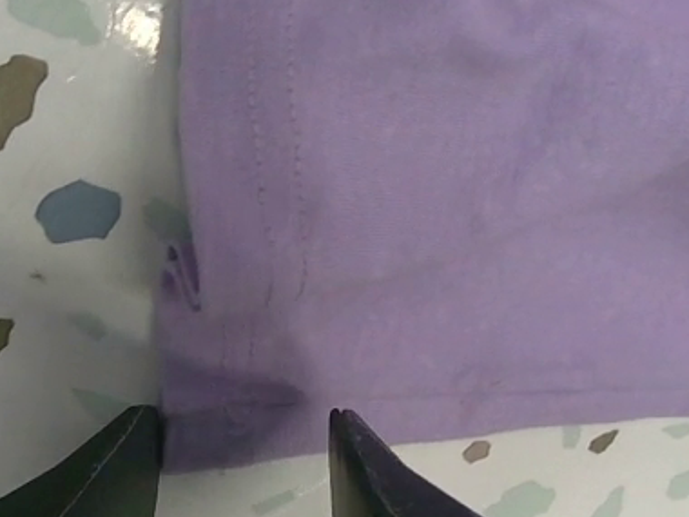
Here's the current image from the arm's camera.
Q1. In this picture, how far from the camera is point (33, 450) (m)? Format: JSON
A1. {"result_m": 0.137}

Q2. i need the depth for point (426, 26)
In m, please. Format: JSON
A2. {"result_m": 0.147}

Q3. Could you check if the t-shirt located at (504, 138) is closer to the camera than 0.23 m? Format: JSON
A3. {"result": true}

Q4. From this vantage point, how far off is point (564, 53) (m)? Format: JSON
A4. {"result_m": 0.161}

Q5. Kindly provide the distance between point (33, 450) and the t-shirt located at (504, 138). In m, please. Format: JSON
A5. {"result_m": 0.120}

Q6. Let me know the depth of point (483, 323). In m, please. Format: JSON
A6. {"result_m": 0.177}

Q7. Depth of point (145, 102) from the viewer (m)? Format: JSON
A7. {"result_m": 0.133}

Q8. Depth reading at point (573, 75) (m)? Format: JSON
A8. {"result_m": 0.162}

